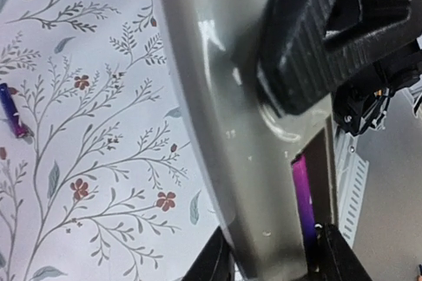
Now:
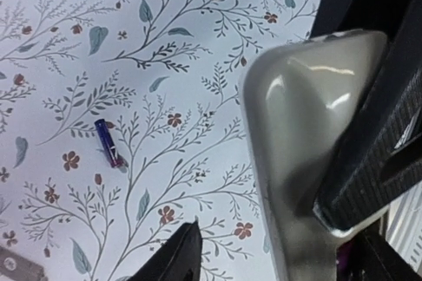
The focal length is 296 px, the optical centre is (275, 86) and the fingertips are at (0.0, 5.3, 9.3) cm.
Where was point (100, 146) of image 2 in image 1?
[3, 115]
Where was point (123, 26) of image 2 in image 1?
out of view
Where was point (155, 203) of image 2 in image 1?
[66, 176]
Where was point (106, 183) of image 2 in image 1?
[11, 157]
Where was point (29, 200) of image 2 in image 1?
out of view
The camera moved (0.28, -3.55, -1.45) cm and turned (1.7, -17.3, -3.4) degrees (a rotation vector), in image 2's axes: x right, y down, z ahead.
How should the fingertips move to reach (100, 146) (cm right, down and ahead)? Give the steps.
Same point in image 1: (3, 115)
Lens distortion: too large to triangulate
Depth by eye ≈ 22.4 cm
Right of the camera ≈ -15.2 cm
Down from the camera ≈ 5.2 cm
From the fingertips = (right, down, depth) - fingertips = (-15.2, 5.2, 22.4) - (0.0, 5.3, 9.3) = (-15.2, -0.1, 13.1) cm
Between the fingers? no
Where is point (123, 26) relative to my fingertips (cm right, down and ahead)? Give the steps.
Same point in image 1: out of view, so can't triangulate
Depth by eye ≈ 27.4 cm
Right of the camera ≈ -15.6 cm
Down from the camera ≈ -6.2 cm
From the fingertips = (right, down, depth) - fingertips = (-15.6, -6.2, 27.4) - (0.0, 5.3, 9.3) = (-15.6, -11.5, 18.1) cm
Between the fingers? no
